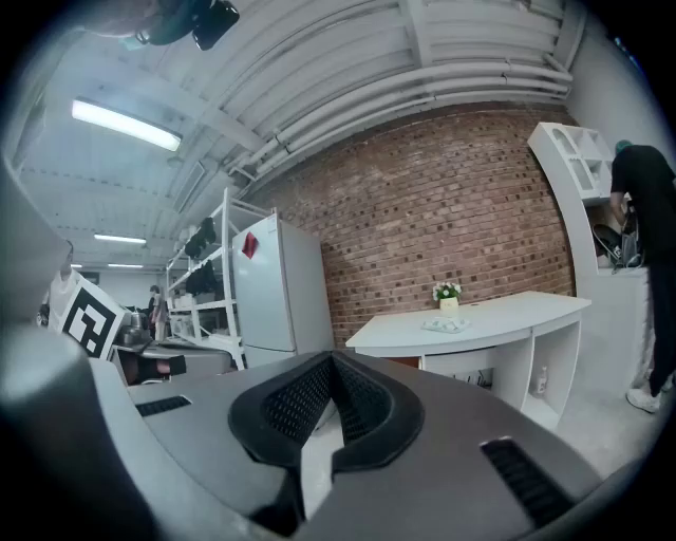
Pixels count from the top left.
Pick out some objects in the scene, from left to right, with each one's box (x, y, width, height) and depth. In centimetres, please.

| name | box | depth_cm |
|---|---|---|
| white metal shelving unit | [166, 188, 108, 182] | 128.9 |
| white refrigerator | [232, 213, 102, 155] | 88.2 |
| folded patterned cloth | [421, 317, 49, 17] | 55.1 |
| white flower pot | [439, 297, 19, 18] | 93.2 |

